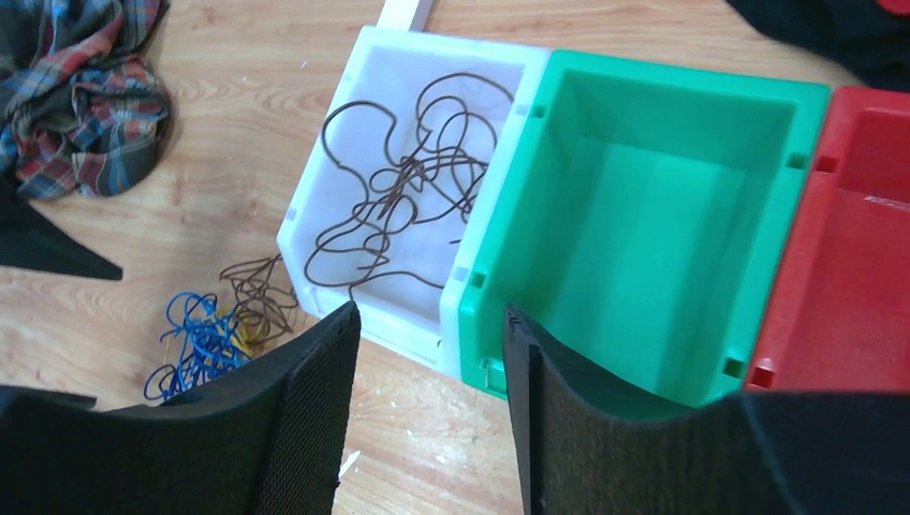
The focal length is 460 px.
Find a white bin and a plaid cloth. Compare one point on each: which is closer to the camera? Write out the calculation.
White bin: at (399, 59), depth ~ 27.9 cm
Plaid cloth: at (84, 96), depth ~ 42.7 cm
Compare the depths: 27.9 < 42.7
Closer: white bin
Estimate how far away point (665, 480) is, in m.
0.046
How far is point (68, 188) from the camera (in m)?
0.453
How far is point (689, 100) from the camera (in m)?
0.215
